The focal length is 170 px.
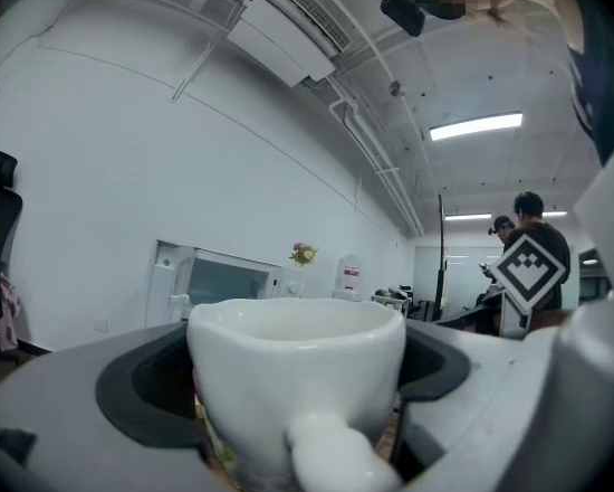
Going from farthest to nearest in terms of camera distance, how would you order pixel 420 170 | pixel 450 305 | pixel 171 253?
pixel 450 305 → pixel 420 170 → pixel 171 253

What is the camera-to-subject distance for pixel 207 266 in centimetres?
52.8

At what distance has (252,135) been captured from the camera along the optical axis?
1363mm

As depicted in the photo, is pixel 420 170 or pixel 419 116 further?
pixel 420 170

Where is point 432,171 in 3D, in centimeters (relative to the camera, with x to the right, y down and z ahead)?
(318.8, -183.5, 349.8)

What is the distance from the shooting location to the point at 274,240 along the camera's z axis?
5.157ft

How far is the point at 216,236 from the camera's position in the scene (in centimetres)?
117.9

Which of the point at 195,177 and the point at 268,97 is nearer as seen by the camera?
the point at 195,177

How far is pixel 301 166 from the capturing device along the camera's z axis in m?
1.831

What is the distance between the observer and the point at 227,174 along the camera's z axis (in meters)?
1.220

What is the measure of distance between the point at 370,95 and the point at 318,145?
1.355 metres

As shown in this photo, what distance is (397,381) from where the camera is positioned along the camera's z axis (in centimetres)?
7.9

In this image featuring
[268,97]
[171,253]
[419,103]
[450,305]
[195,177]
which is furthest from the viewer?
[450,305]

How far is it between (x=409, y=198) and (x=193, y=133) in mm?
3722

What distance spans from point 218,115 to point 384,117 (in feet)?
8.878

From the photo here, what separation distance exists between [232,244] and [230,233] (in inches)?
3.62

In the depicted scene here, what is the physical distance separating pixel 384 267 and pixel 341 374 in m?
4.061

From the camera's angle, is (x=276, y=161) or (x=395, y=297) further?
(x=395, y=297)

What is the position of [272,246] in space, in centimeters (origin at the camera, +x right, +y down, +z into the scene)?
(-32.2, 0.6, 156.7)

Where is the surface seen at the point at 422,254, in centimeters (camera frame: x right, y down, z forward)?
(381.4, 30.1, 499.8)

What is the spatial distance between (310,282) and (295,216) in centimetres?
78.5

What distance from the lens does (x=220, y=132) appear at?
1143 mm

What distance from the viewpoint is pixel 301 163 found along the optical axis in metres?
1.831
